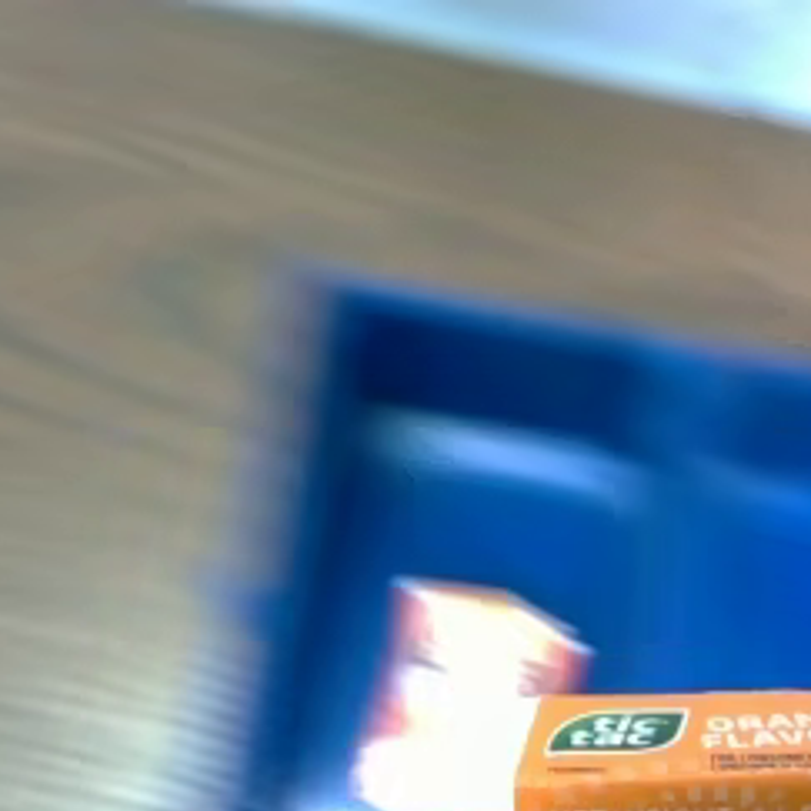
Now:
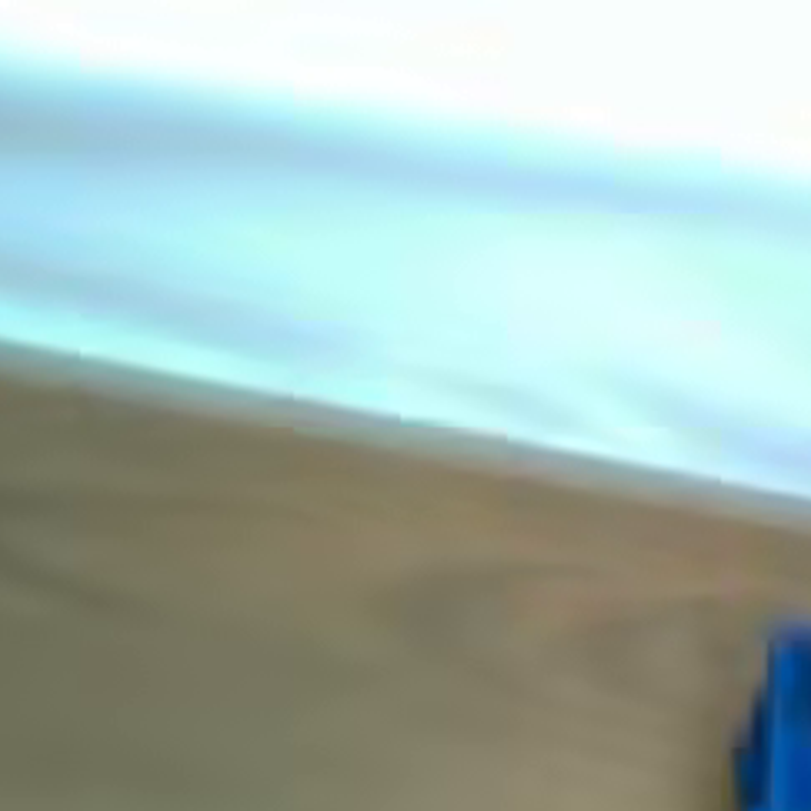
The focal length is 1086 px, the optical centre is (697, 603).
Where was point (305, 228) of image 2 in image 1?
out of view
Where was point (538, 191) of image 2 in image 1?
out of view
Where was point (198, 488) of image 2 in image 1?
out of view
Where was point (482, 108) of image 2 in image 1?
out of view
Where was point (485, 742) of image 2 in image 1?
out of view
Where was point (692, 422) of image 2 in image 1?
out of view
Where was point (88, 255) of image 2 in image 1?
out of view
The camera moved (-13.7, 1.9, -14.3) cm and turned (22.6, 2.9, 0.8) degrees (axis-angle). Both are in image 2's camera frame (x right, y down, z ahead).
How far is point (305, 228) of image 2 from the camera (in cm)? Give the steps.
Same point in image 1: out of view, so can't triangulate
Depth by eye ≈ 40.7 cm
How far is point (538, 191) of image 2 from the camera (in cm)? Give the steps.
Same point in image 1: out of view, so can't triangulate
Depth by eye ≈ 38.2 cm
